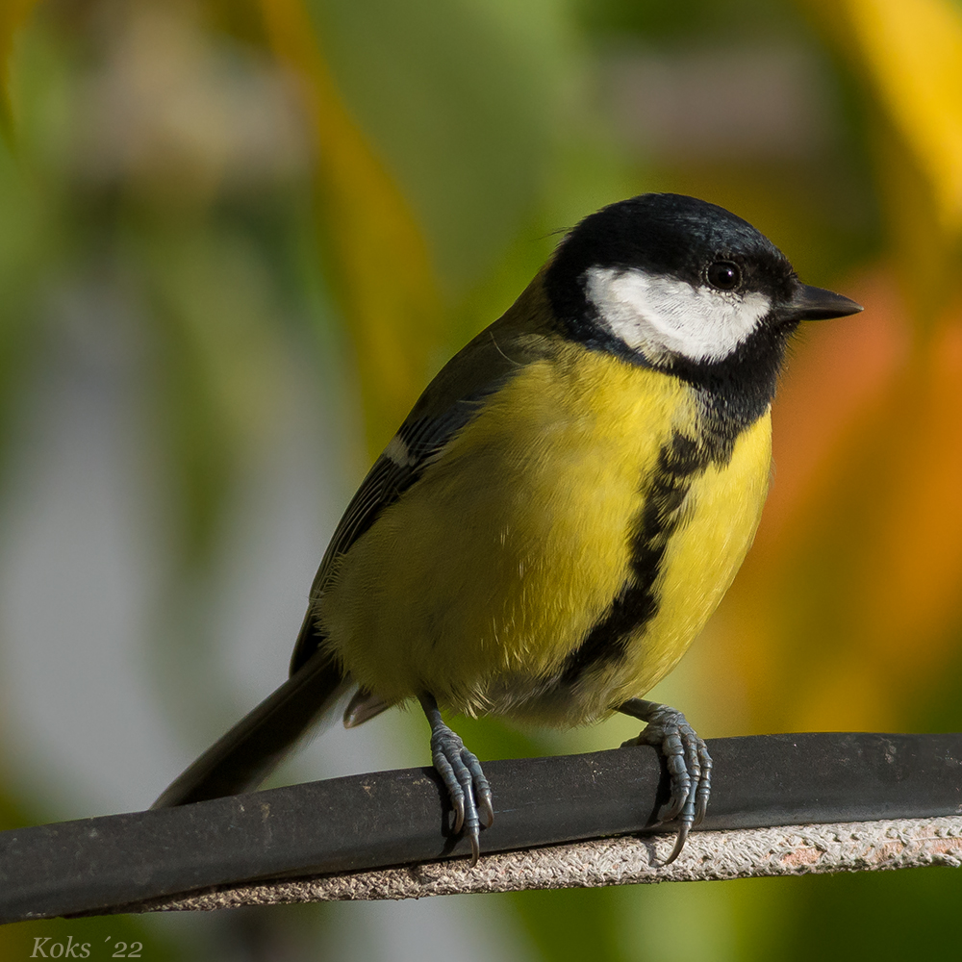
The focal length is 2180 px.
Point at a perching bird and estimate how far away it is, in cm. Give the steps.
Location: (554, 505)
Endpoints: (167, 805), (762, 240)
Size in pixels = √((762 - 167)² + (805 - 240)²) = 821 px
Real size ≈ 11.2 cm
Depth = focal length × real size / size in pixels = 2180 × 11.2 / 821 = 29.7 cm
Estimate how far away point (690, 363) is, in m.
0.30
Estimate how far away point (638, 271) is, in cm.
31.1
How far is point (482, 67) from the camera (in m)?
0.26
